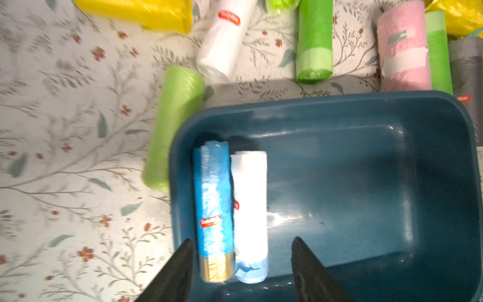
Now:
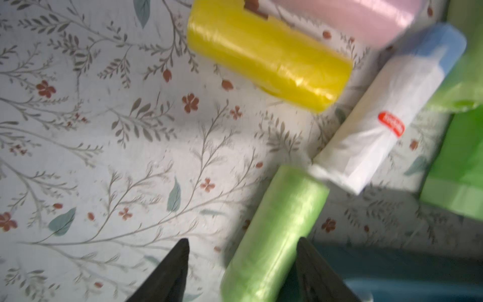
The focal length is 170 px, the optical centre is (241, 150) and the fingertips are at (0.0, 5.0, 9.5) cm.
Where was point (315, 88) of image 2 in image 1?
[162, 7]
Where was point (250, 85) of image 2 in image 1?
[139, 31]
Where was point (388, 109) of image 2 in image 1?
[222, 8]
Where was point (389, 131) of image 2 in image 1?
[227, 21]
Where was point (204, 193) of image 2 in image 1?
[124, 117]
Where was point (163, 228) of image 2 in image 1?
[98, 153]
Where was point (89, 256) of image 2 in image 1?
[43, 188]
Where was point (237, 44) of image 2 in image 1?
out of view
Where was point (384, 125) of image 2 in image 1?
[222, 19]
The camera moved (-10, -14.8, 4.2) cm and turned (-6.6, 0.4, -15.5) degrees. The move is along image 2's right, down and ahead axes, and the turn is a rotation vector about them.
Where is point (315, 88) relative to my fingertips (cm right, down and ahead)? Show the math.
Same point in image 1: (162, 7)
Lens distortion: small, but non-square pixels can throw off triangulation
Depth ≈ 13.0 cm
Right of the camera ≈ 5.7 cm
Down from the camera ≈ -4.4 cm
Offset = (right, down, depth) − fingertips = (5.7, -4.4, 13.0) − (0.0, 5.0, 9.5) = (5.7, -9.4, 3.5) cm
Between the fingers? no
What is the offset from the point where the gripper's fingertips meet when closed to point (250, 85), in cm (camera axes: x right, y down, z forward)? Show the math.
Same point in image 1: (139, 31)
Lens distortion: small
With the camera's turn undone = (139, 31) rotated by (6.6, -0.4, 15.5) degrees = (169, -28)
Shift in y = -28 − 85 = -113 px
Pixels from centre = -28 − 150 = -178 px
Depth = (focal length × move down − pixels from centre × move ahead) ÷ shift = (170 × (-14.8) − (-178) × 4.2) ÷ (-113) = (-2516 − (-747.6)) ÷ (-113) = -1768.4 ÷ (-113) = 15.6 cm
Right of the camera ≈ 0.9 cm
Down from the camera ≈ -5.6 cm
Offset = (right, down, depth) − fingertips = (0.9, -5.6, 15.6) − (0.0, 5.0, 9.5) = (0.9, -10.6, 6.1) cm
Between the fingers? no
